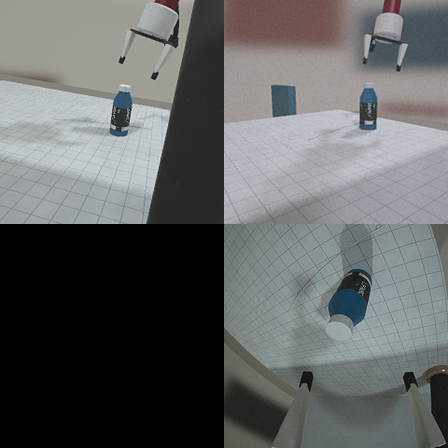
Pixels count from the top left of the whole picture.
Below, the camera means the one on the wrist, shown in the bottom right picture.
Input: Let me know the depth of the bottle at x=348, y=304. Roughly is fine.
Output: 17 centimeters
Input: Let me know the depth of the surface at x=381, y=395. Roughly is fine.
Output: 58 centimeters
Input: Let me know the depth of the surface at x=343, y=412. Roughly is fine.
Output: 63 centimeters
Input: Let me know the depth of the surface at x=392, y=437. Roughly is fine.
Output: 43 centimeters
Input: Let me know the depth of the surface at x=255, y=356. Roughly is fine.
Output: 66 centimeters
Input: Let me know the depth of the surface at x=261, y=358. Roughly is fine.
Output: 65 centimeters
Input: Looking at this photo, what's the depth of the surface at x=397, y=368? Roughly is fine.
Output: 41 centimeters
